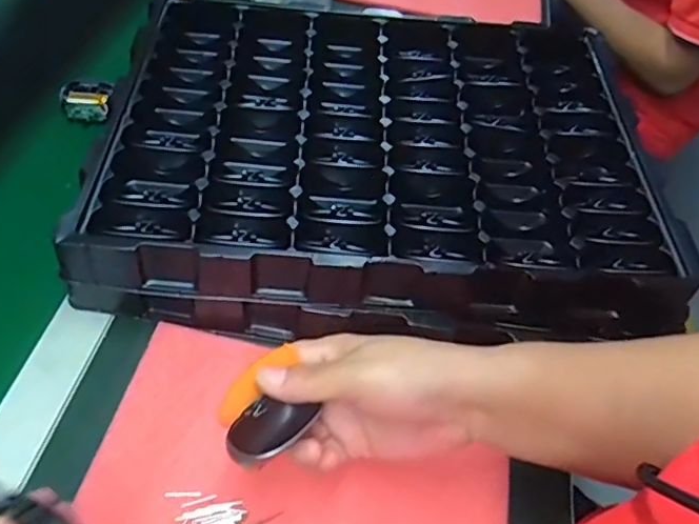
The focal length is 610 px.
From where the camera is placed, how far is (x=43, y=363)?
0.438 meters

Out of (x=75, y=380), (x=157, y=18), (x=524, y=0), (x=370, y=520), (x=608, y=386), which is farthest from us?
(x=524, y=0)

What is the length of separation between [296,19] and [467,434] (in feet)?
1.494

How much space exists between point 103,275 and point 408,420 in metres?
0.235

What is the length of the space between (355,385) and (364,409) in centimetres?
1.5

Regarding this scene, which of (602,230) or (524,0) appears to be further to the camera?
(524,0)

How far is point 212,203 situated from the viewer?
0.466m

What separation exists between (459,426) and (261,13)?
46.6cm

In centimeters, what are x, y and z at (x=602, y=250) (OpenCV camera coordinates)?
(19.8, -0.9, 47.8)

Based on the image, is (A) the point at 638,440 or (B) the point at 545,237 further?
(B) the point at 545,237

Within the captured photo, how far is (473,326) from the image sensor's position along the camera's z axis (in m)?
0.451

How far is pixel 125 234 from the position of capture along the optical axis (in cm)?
42.3

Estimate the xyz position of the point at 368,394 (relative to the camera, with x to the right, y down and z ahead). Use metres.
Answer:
(0.011, 0.072, 0.336)

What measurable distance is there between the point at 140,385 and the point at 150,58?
0.962ft

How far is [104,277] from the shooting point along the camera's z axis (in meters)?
0.426

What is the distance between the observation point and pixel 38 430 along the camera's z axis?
1.351 feet

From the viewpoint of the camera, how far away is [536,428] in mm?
345

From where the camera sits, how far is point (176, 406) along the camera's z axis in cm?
41.7

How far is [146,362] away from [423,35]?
42.6 centimetres

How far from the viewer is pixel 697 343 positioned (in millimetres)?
378

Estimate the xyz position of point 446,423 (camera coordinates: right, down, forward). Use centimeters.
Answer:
(5.4, 8.8, 34.0)

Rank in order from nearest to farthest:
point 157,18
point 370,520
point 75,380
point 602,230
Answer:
point 370,520, point 75,380, point 602,230, point 157,18
